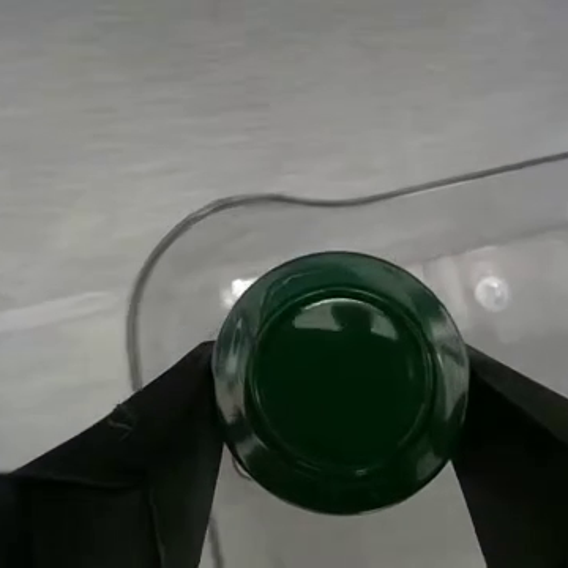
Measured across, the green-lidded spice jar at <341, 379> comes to 0.043 m.
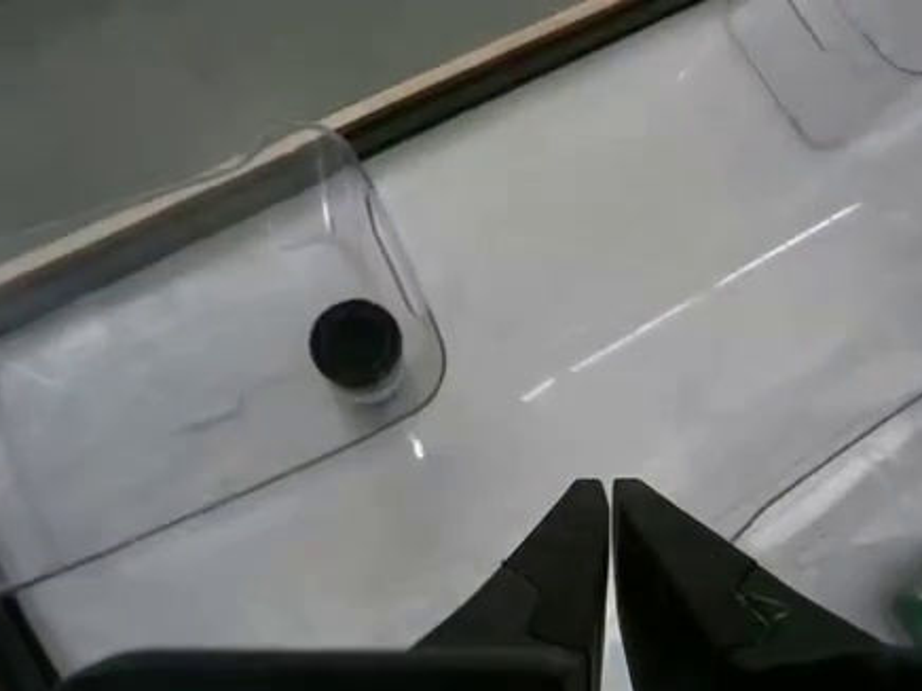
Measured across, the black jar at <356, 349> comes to 0.044 m.
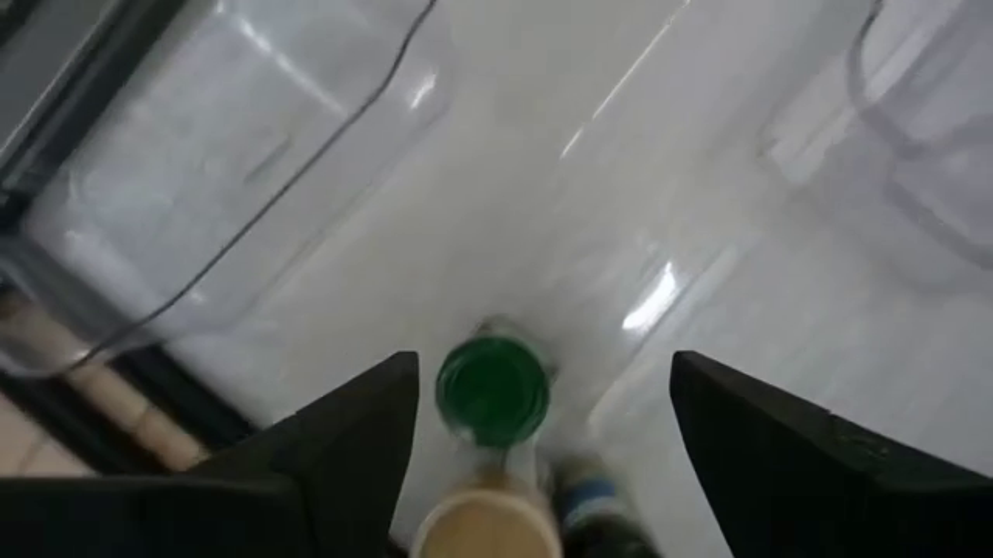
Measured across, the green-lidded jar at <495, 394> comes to 0.045 m.
